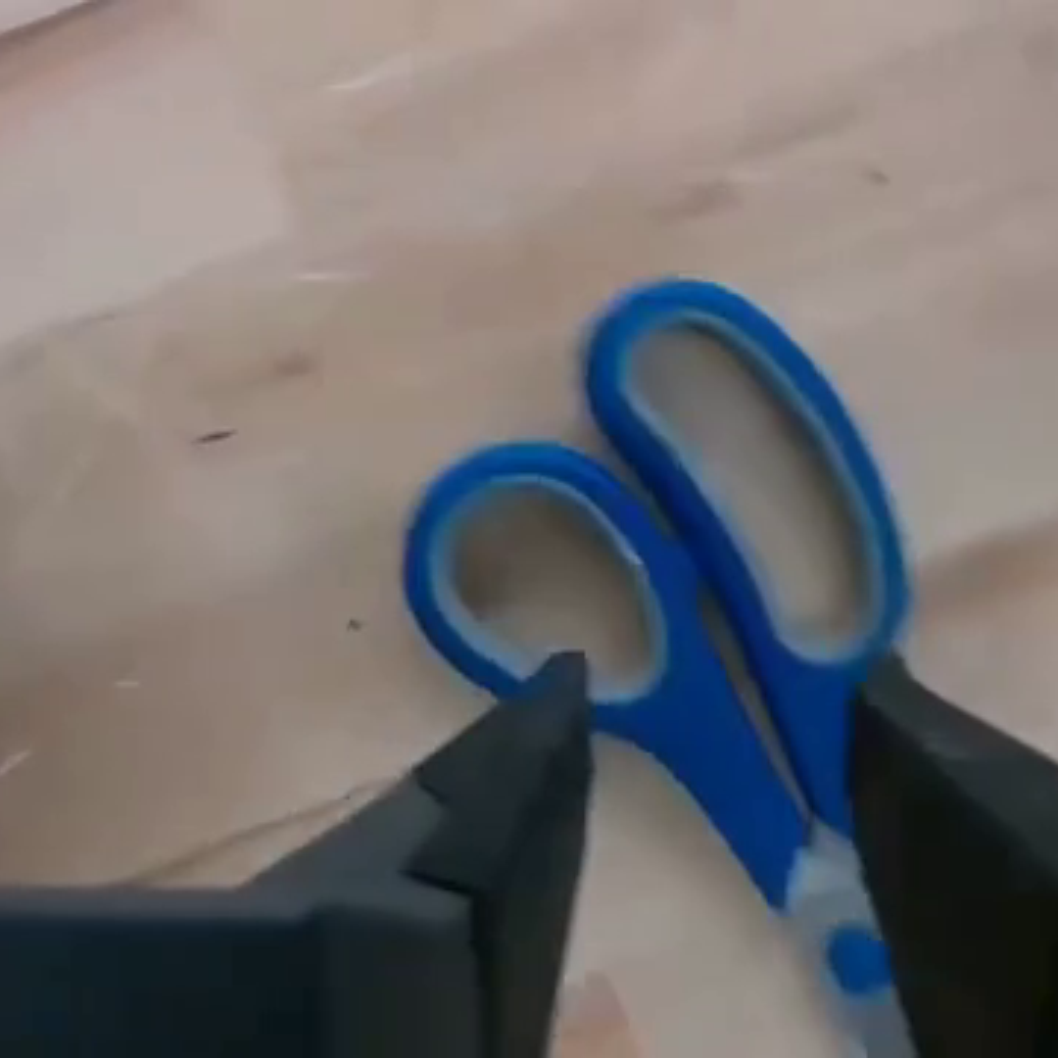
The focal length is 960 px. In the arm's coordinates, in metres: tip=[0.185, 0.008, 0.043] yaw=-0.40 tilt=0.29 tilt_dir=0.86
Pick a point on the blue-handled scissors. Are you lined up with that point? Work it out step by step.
Blue-handled scissors: pixel (706, 589)
Spot straight below the gripper: (672, 630)
Gap right in the picture ~ 0.006 m
Gap up in the picture ~ 0.007 m
Picture right, in the arm's axes = (cos(yaw), sin(yaw)) = (cos(-0.40), sin(-0.40)) = (0.921, -0.389)
Picture up, in the arm's axes = (-sin(yaw), cos(yaw)) = (0.389, 0.921)
Move = gap right * picture right + gap up * picture up = 0.006 * (0.921, -0.389) + 0.007 * (0.389, 0.921) = (0.008, 0.004) m
New position = tip + move = (0.185, 0.008) + (0.008, 0.004) = (0.193, 0.012) m
Distance to move = sqrt(0.008**2 + 0.004**2) = 0.009 m
Lined up (within 0.02 m)? 0.009 < 0.02, so yes
